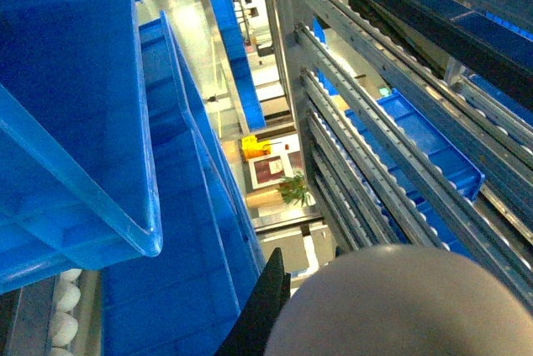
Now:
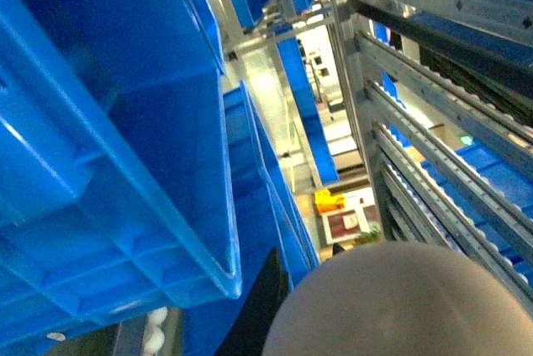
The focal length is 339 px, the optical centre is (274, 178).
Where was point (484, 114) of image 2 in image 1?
[407, 65]
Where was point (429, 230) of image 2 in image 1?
[348, 175]
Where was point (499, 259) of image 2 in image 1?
[406, 201]
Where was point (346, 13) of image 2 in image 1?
out of view
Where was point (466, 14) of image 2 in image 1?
out of view
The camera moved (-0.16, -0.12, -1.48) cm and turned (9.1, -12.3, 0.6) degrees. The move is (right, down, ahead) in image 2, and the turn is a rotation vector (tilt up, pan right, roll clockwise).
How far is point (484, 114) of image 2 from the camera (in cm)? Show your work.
Same point in image 1: (407, 65)
Lens distortion: small
Without the rotation = (407, 65) rotated by (-9.1, 12.3, -0.6) degrees = (491, 111)
Parallax in x = 491 − 484 = 7 px, too small to triangulate
Depth ≈ 51.5 cm
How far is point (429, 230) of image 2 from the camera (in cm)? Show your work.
Same point in image 1: (348, 175)
Lens distortion: small
Without the rotation = (348, 175) rotated by (-9.1, 12.3, -0.6) degrees = (431, 230)
Parallax in x = 431 − 429 = 2 px, too small to triangulate
Depth ≈ 93.0 cm
